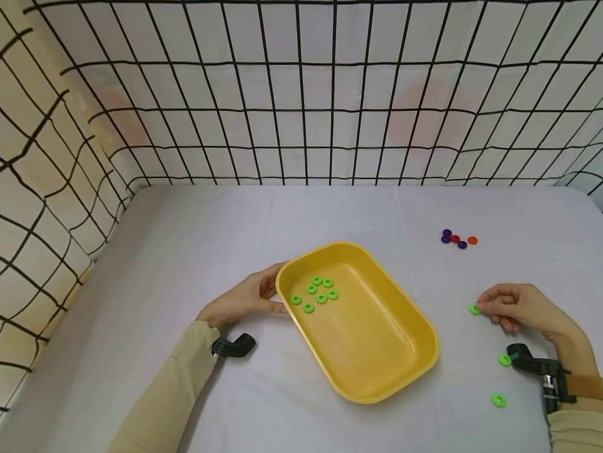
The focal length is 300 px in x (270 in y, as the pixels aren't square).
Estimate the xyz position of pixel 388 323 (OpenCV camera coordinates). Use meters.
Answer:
(0.136, 0.167, 0.465)

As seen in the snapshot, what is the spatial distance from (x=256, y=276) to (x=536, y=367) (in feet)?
1.369

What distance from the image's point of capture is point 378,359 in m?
0.431

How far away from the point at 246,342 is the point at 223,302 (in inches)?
2.88

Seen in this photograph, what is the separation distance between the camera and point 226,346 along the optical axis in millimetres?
429

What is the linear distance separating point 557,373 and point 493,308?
0.112m

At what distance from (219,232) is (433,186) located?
47.6 cm

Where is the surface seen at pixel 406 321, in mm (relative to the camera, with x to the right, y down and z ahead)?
(164, 165, 464)

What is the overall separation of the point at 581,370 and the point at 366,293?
0.942ft

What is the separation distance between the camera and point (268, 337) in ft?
1.540

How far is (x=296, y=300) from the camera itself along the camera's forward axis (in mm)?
502

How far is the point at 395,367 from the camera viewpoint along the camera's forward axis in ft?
1.386

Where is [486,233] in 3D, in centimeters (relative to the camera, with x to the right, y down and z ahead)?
(36.2, 1.5, 57.3)

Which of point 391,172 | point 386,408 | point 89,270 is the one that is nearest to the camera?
point 386,408

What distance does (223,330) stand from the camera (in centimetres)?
47.1

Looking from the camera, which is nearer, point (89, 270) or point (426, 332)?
point (426, 332)

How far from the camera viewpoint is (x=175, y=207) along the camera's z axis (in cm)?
66.7

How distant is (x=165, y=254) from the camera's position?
592 mm

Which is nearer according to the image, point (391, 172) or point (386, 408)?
point (386, 408)

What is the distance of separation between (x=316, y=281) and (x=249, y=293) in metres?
0.119

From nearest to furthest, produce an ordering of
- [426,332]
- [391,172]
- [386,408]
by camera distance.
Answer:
[386,408] < [426,332] < [391,172]

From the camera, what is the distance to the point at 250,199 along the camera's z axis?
679mm
